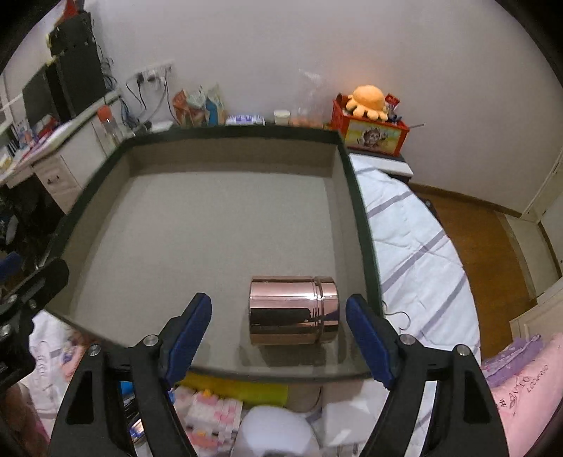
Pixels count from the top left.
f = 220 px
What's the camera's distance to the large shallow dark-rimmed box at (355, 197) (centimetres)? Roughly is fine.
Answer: Around 17 cm.
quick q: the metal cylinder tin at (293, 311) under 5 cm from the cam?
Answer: no
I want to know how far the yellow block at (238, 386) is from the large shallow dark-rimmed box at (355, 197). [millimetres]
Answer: Estimated: 162 mm.
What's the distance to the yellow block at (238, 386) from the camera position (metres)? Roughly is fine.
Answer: I'd say 0.11 m.
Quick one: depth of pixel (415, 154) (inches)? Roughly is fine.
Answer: Somewhere near 42 in.
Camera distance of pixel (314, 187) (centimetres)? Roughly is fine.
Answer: Roughly 24 cm from the viewpoint.
